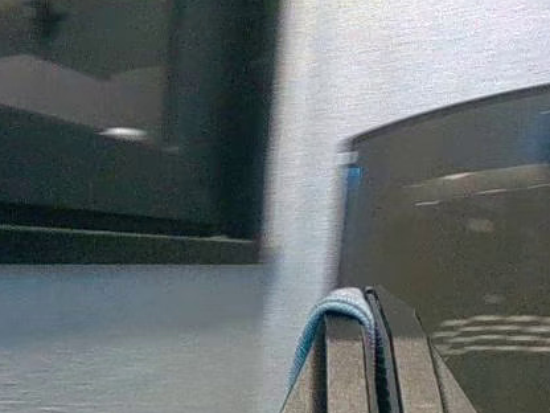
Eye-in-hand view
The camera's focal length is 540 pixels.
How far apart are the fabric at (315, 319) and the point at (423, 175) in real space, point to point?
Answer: 32 centimetres.
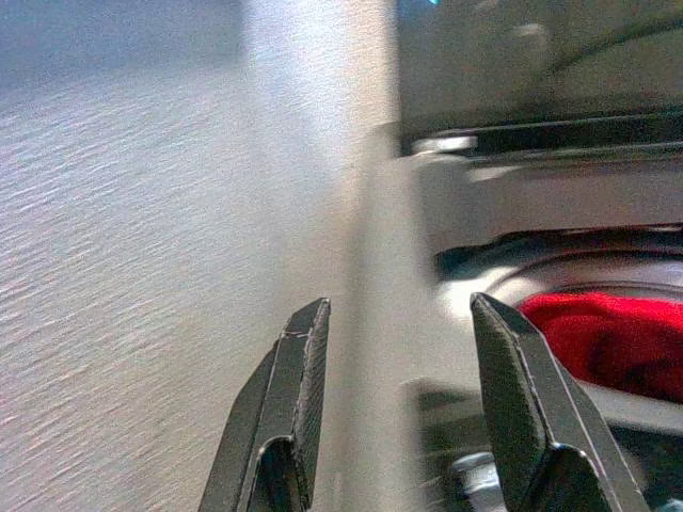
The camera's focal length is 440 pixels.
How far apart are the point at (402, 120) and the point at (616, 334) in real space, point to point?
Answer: 26 centimetres.
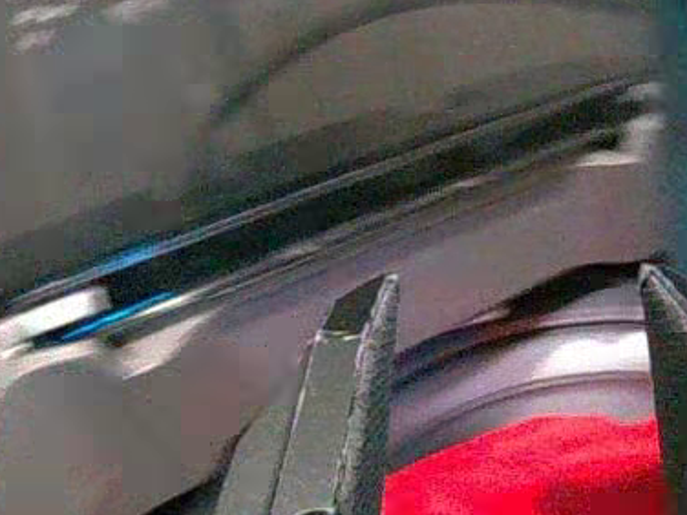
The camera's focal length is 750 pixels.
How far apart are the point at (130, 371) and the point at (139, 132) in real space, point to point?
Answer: 11 centimetres.
